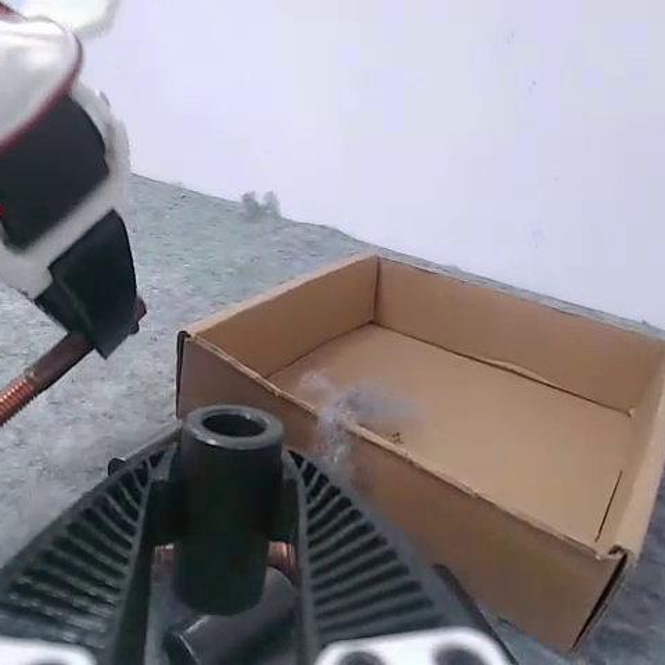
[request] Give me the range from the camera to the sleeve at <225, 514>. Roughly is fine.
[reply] I'd say 11 cm.
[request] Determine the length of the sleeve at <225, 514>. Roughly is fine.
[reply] I'd guess 4 cm.
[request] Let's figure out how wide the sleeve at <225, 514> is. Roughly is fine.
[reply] My estimate is 2 cm.
